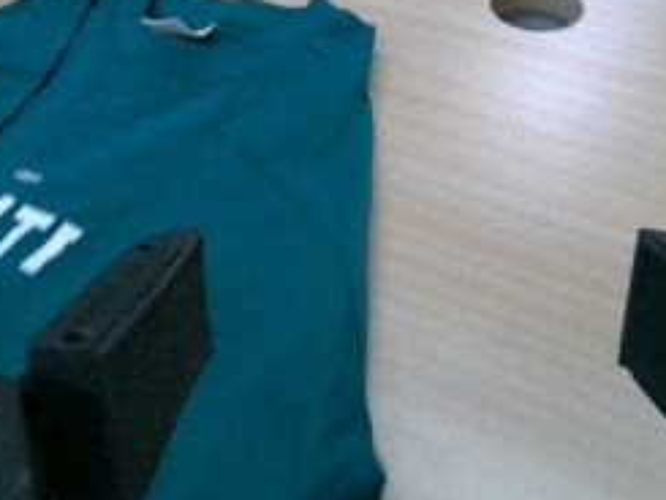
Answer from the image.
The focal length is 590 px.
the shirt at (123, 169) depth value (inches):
10.0
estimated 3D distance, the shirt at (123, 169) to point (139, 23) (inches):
4.3
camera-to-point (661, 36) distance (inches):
11.4
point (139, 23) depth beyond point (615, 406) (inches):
5.2
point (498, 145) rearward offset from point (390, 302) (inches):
1.6
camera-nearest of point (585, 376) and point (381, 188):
point (585, 376)
